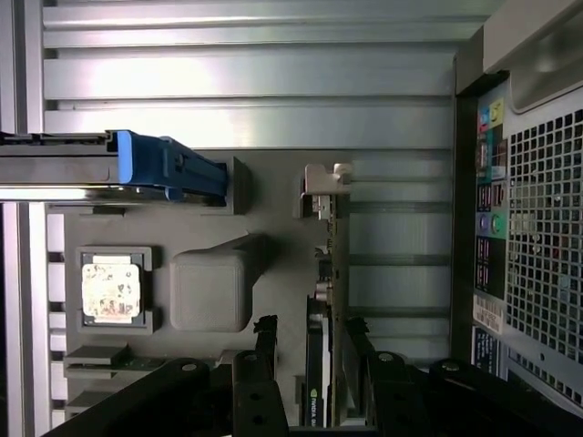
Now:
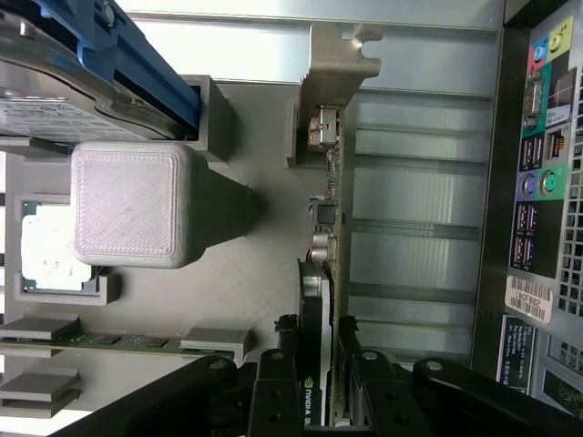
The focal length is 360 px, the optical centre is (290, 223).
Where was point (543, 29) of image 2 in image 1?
[485, 101]
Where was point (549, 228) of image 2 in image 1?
[498, 260]
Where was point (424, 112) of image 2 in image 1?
[399, 164]
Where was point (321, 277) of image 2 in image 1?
[322, 315]
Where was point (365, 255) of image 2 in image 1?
[359, 282]
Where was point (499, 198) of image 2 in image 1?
[463, 233]
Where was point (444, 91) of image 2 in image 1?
[414, 147]
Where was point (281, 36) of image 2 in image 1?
[281, 109]
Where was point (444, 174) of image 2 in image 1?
[419, 213]
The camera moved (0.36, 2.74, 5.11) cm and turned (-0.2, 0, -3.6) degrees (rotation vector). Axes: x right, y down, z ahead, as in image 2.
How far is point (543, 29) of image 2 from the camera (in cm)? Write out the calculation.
In image 1: (485, 101)
Lens distortion: small
With the camera's turn undone = (485, 101) rotated by (0.2, 0, 3.6) degrees = (493, 112)
Disparity in y = 112 - 29 = 83 px
Pixels from centre = 112 - 223 = -111 px
Depth = (focal length · move down - pixels from centre · move ahead) / disparity = (360 · 2.74 - (-111) · 5.11) / 83 = (986.4 - (-567.21)) / 83 = 1553.61 / 83 = 18.7 cm
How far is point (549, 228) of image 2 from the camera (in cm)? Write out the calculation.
In image 1: (498, 260)
Lens distortion: small
With the camera's turn undone = (498, 260) rotated by (0.2, 0, 3.6) degrees = (495, 272)
Disparity in x = 495 - 549 = -54 px
Pixels from centre = 495 - 290 = 205 px
Depth = (focal length · move right - pixels from centre · move ahead) / disparity = (360 · 0.36 - 205 · 5.11) / (-54) = (129.6 - 1047.55) / (-54) = -917.95 / (-54) = 17.0 cm
